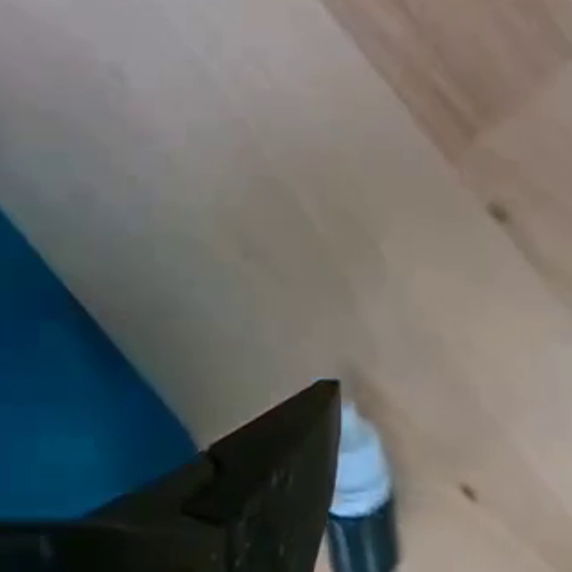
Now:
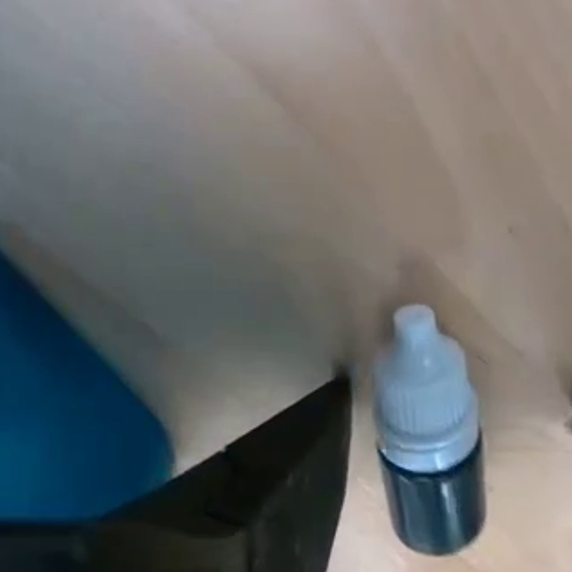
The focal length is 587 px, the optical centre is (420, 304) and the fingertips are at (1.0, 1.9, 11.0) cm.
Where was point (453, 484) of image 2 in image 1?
[373, 528]
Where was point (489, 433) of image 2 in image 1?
[402, 495]
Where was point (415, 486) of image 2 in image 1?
[342, 527]
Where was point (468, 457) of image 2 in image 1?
[385, 508]
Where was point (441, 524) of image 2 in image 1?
[361, 561]
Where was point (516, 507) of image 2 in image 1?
[426, 557]
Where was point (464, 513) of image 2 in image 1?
[381, 554]
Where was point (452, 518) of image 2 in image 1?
[369, 558]
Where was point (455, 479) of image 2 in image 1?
[375, 524]
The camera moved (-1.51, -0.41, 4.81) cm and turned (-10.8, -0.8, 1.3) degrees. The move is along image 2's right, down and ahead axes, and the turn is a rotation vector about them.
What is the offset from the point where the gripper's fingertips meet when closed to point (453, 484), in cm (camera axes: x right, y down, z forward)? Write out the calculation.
In image 1: (373, 528)
Lens distortion: small
With the camera's turn undone = (373, 528) rotated by (10.8, 0.8, -1.3) degrees = (387, 409)
Shift in y = 409 − 484 = -75 px
Pixels from centre = 409 − 304 = 105 px
Depth = (focal length × move down − pixels from centre × move ahead) / shift = (587 × (-0.41) − 105 × 4.81) / (-75) = (-240.67 − 505.05) / (-75) = -745.72 / (-75) = 9.9 cm
Right of the camera = (x − centre x) × depth / focal length = (453 − 420) × 9.9 / 587 = 0.6 cm
Down from the camera = (y − centre y) × depth / focal length = (484 − 304) × 9.9 / 587 = 3.0 cm
From the fingertips = (right, down, depth) − fingertips = (0.6, 3.0, 9.9) − (1.0, 1.9, 11.0) = (-0.4, 1.1, -1.1) cm
Between the fingers? yes
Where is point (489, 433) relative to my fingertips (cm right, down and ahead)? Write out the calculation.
In image 1: (402, 495)
Lens distortion: small
With the camera's turn undone = (402, 495) rotated by (10.8, 0.8, -1.3) degrees = (414, 379)
Shift in x = 414 − 489 = -75 px
Pixels from centre = 414 − 420 = -6 px
Depth = (focal length × move right − pixels from centre × move ahead) / shift = (587 × (-1.51) − (-6) × 4.81) / (-75) = (-886.37 − (-28.86)) / (-75) = -857.51 / (-75) = 11.4 cm
Right of the camera = (x − centre x) × depth / focal length = (489 − 420) × 11.4 / 587 = 1.3 cm
Down from the camera = (y − centre y) × depth / focal length = (433 − 304) × 11.4 / 587 = 2.5 cm
From the fingertips = (right, down, depth) − fingertips = (1.3, 2.5, 11.4) − (1.0, 1.9, 11.0) = (0.3, 0.6, 0.4) cm
Between the fingers? yes
